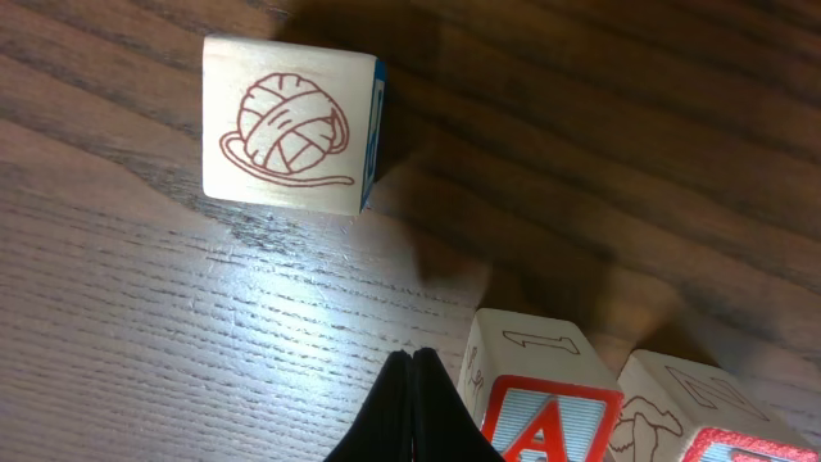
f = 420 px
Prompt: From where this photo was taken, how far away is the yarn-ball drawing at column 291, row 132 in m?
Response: 0.075 m.

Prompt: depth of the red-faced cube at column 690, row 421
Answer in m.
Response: 0.095 m.

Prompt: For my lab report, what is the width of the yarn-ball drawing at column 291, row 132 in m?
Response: 0.020 m.

